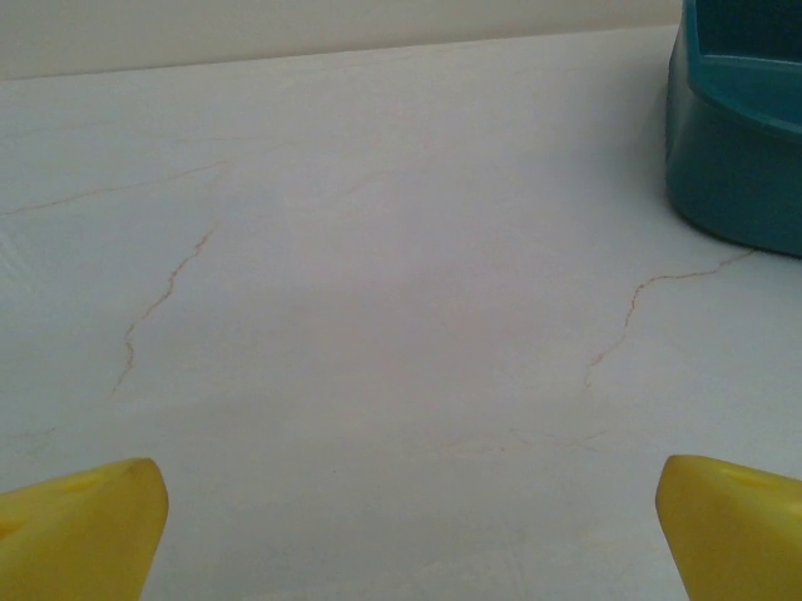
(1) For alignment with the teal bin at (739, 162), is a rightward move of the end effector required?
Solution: yes
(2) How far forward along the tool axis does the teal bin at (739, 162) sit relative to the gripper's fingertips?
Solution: ~13.9 centimeters
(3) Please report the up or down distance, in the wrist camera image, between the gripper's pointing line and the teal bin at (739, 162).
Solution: up by 3.6 centimeters
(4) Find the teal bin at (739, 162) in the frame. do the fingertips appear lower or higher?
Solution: lower
